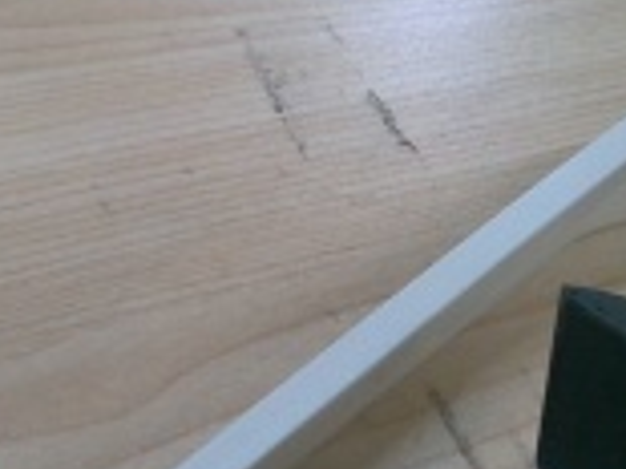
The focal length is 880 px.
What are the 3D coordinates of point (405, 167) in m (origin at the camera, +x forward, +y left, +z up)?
(0.185, -0.018, 0.013)

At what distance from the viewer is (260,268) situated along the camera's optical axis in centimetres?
16.3

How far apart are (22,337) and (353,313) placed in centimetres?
5.9

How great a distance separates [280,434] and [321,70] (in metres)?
0.11

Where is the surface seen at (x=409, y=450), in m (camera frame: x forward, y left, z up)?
(0.143, -0.015, -0.035)

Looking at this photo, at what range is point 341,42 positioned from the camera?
208 mm

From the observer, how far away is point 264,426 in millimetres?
104

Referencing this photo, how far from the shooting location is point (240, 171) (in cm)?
17.8

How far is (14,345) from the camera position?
14.5 cm

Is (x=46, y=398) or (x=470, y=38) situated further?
(x=470, y=38)

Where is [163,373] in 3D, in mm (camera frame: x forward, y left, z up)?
(146, 26, -24)

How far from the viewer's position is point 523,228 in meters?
0.13

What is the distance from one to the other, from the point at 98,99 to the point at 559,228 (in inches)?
3.95

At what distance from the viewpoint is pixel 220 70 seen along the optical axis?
19.8 cm

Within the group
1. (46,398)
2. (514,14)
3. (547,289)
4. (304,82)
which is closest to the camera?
(46,398)

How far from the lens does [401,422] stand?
146 millimetres

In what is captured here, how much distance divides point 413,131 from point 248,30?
0.05 metres

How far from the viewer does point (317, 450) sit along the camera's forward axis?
0.14m

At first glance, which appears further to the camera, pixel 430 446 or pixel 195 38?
pixel 195 38

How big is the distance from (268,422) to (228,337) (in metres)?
0.05

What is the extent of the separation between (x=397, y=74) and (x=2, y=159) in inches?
3.50

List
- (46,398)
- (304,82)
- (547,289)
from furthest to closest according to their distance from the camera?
(304,82)
(547,289)
(46,398)
